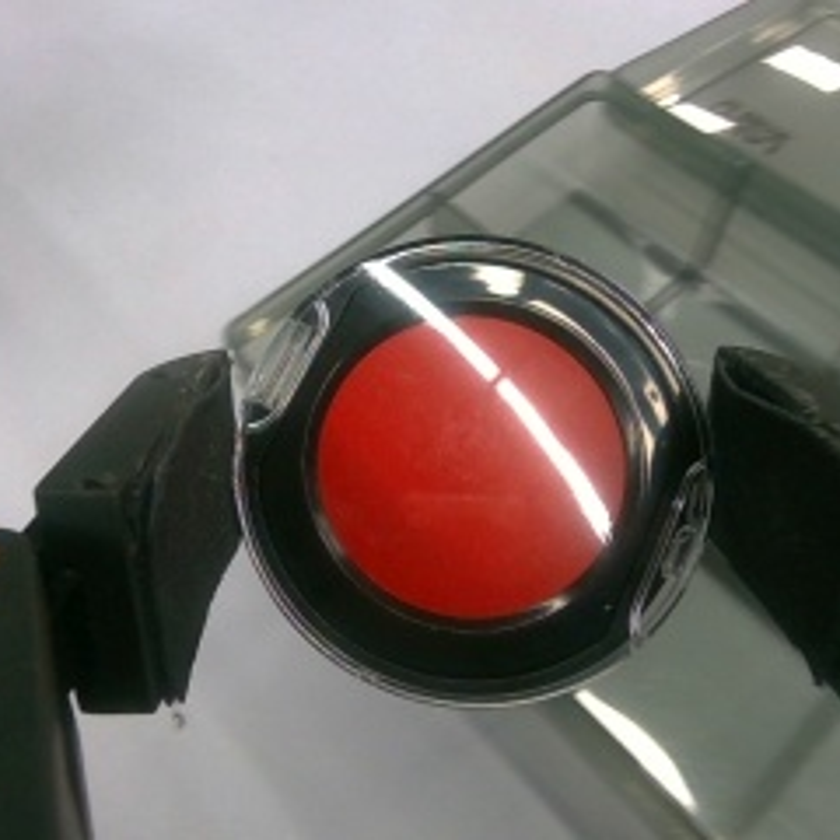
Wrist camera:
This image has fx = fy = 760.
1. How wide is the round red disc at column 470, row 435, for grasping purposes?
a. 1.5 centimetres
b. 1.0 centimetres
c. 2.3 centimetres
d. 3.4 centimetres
d
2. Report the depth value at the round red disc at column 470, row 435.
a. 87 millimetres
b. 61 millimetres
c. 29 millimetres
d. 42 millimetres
a
